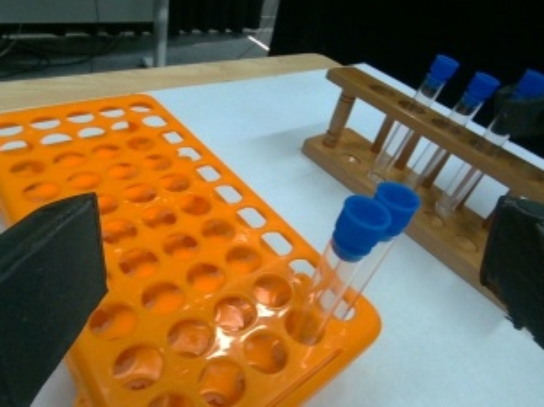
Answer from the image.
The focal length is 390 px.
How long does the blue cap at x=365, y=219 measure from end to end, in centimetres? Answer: Roughly 2 centimeters.
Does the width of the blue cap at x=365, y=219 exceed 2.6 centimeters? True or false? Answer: False.
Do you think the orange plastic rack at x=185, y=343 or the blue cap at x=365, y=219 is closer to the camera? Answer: The blue cap is closer to the camera.
